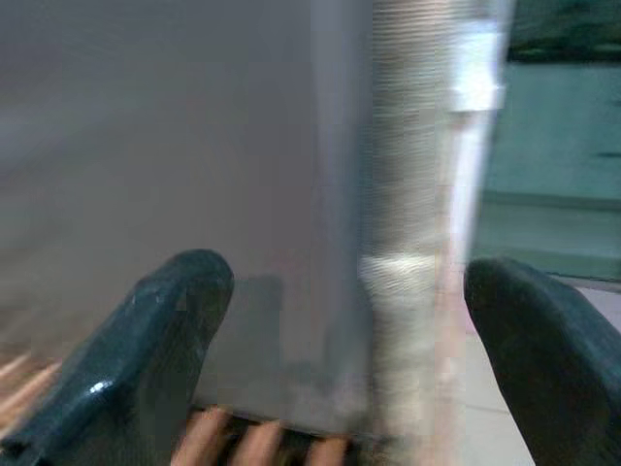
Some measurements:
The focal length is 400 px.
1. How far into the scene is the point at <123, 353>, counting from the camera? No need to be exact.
Approx. 57 millimeters
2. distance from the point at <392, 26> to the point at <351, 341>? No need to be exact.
Approx. 159 millimeters
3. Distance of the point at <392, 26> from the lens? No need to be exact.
Approx. 149 millimeters
